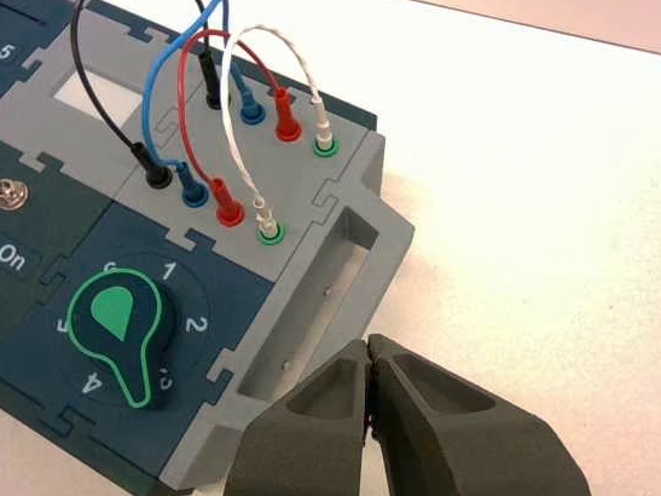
Can you tell me which is farther away, point <335, 80> or point <241, 219>?
point <335, 80>
Tell me which of point <454, 444> and point <184, 281> is more distant from the lens.
point <184, 281>
How far does point <116, 367> lie from the point of view of this shot, in meters?
0.216
Give me the depth of point <660, 12>. Measure in meters.
0.414
distance camera point <394, 414>
Measure in meters.
0.108
